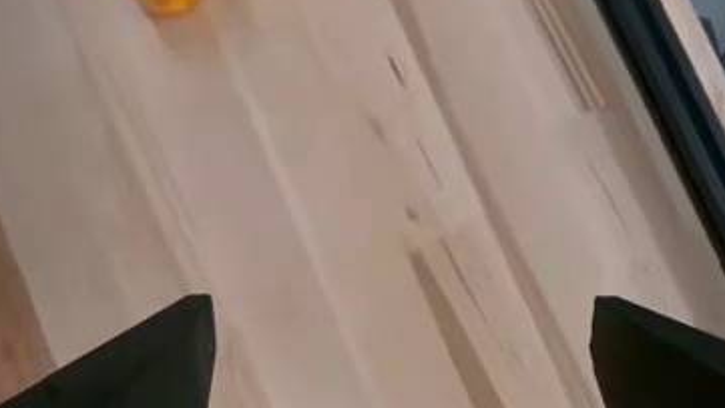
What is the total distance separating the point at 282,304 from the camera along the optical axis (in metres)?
0.317

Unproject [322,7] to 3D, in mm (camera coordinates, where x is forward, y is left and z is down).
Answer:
(332, 21, -100)

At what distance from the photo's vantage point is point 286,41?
330 mm

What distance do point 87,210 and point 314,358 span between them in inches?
5.29

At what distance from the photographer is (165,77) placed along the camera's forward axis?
327mm

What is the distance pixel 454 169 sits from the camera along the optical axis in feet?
1.065

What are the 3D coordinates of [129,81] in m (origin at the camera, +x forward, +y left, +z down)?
(0.327, 0.118, -0.062)

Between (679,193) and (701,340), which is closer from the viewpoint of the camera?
(701,340)

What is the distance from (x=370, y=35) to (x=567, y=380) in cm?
19.6

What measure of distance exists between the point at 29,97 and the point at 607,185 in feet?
0.962

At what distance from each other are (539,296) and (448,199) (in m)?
0.064

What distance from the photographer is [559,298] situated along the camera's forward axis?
31.9 cm

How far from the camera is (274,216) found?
12.65 inches

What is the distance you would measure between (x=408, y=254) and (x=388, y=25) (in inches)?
4.57

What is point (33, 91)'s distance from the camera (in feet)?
1.068

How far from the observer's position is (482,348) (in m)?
0.316

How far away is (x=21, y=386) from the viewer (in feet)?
1.022

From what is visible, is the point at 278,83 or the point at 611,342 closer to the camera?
the point at 611,342

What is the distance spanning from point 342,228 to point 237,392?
0.309 ft

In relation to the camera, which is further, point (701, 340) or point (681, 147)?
point (681, 147)

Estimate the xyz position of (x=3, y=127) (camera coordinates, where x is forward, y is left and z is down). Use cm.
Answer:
(32.3, 18.1, -3.8)
